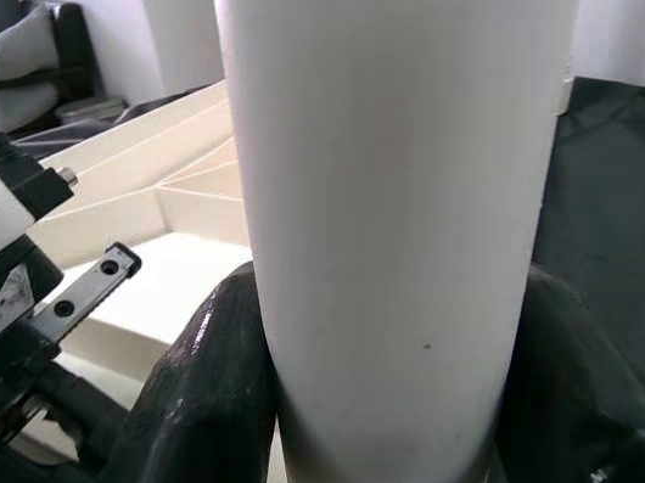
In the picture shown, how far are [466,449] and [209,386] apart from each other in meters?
0.034

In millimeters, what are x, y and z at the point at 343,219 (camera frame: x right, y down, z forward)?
(2, -2, 53)

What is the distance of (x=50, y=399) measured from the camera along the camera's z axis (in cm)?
15.5

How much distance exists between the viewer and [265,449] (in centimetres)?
6.3

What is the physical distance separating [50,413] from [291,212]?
146mm

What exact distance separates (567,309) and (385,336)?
0.087ft

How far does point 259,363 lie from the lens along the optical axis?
6.3 centimetres

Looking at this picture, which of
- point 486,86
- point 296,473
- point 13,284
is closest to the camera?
point 486,86

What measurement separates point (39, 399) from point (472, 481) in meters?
0.139

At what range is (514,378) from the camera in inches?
2.61

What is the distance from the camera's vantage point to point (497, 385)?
6.3 cm

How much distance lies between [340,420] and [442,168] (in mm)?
33

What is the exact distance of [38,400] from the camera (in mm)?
155

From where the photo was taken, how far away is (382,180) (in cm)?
5.1

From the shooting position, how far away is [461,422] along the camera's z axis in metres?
0.062

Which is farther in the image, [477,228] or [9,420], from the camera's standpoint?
[9,420]

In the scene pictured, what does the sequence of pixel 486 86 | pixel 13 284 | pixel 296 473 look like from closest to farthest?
pixel 486 86
pixel 296 473
pixel 13 284

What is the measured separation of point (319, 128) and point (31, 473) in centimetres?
14.7

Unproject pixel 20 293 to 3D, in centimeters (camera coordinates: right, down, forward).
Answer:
(-7.2, 1.2, 12.0)

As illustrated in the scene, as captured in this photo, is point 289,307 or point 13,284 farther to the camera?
point 13,284

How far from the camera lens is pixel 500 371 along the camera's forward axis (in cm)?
6.3

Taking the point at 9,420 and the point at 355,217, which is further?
the point at 9,420

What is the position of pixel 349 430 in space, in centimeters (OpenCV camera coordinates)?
(0.3, 2.3, 6.2)
